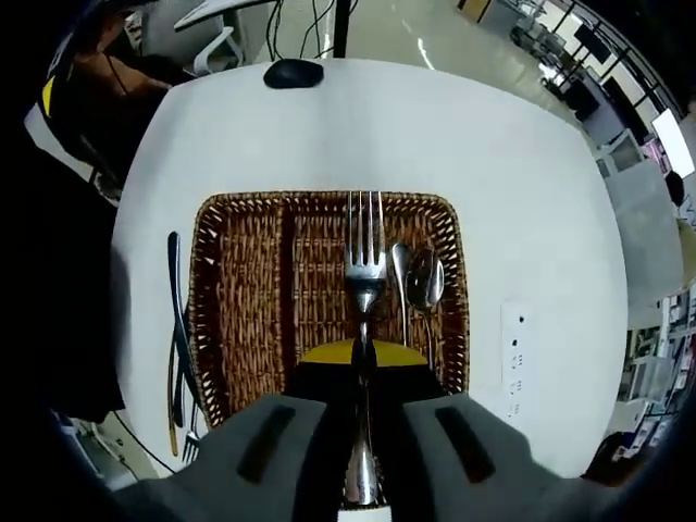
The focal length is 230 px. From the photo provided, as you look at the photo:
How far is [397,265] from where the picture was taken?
234mm

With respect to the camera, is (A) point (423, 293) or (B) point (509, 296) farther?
(B) point (509, 296)

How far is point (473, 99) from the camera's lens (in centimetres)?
35.0

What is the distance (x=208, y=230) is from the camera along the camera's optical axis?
0.198m

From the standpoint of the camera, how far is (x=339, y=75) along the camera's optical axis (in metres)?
0.319

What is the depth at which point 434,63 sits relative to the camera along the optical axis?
1683 millimetres

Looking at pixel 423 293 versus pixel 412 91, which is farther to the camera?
pixel 412 91

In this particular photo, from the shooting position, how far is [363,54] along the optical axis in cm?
158.4

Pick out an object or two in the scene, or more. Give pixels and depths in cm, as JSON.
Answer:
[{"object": "fork", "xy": [364, 261], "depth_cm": 13.6}, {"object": "wicker tray", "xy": [245, 315], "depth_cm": 20.8}]

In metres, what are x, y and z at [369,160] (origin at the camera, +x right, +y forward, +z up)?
(0.012, 0.276, 0.103)

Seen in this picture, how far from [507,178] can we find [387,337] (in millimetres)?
299

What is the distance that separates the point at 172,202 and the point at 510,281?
1.533 ft

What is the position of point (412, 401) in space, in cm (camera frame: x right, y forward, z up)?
(1.8, 6.3, -5.4)

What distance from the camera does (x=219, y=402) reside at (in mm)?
163

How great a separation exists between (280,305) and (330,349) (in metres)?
0.121

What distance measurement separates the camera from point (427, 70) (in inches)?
13.99

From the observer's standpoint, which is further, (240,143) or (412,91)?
(412,91)

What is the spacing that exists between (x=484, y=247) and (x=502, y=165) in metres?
0.157
